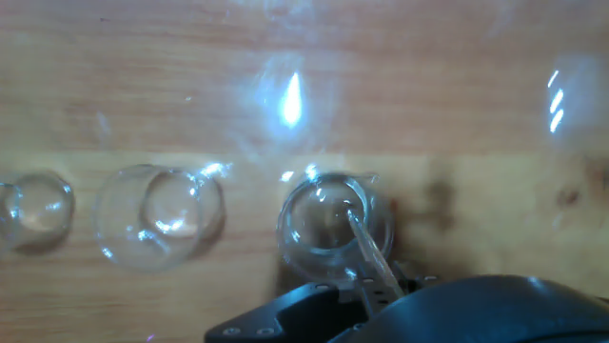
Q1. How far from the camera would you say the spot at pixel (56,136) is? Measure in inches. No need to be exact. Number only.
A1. 16

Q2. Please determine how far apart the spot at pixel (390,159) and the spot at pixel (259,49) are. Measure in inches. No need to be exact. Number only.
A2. 7

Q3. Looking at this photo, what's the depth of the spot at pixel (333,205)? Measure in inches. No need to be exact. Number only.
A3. 16

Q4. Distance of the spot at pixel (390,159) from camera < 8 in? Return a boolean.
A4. False

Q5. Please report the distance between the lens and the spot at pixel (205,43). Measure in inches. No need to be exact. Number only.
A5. 16

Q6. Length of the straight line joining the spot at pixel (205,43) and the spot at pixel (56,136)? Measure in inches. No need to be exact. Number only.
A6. 7

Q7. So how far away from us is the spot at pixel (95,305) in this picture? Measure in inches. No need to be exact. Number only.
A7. 17

